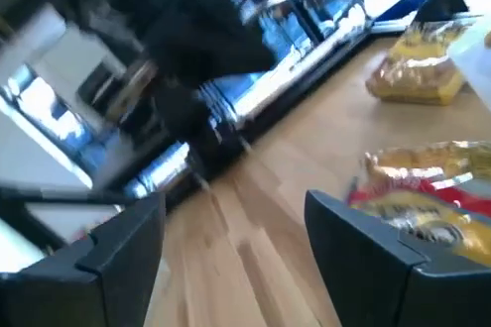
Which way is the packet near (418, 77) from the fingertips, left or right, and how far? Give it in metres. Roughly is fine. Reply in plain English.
Around 0.23 m right.

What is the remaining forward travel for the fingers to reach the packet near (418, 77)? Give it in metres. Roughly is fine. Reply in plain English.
Roughly 0.28 m.

